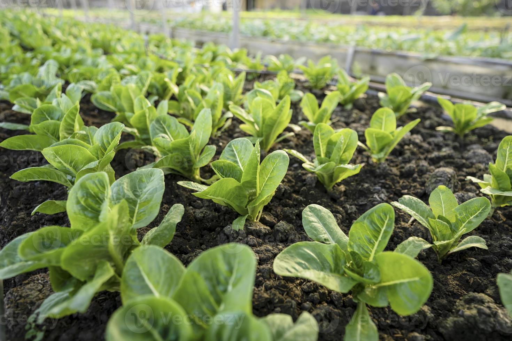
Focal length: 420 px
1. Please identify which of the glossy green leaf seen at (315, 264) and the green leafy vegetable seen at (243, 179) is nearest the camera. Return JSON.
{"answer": "glossy green leaf"}
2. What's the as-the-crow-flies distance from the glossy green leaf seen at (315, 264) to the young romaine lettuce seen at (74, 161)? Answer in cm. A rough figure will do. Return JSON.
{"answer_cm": 35}
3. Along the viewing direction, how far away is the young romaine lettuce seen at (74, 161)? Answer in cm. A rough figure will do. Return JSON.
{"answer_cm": 56}
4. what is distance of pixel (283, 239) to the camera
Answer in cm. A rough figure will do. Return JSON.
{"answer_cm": 60}
